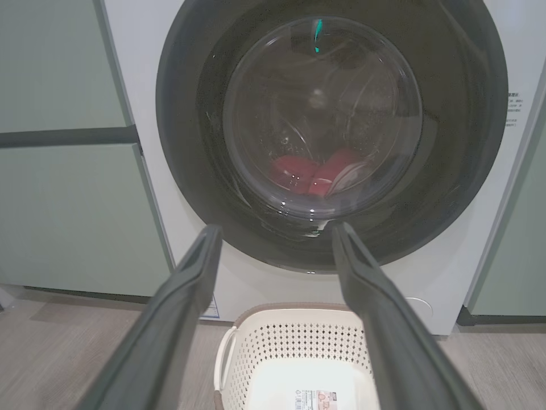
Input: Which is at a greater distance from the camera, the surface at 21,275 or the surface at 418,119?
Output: the surface at 21,275
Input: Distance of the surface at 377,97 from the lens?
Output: 16.9 in
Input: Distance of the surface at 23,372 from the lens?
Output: 25.6 in
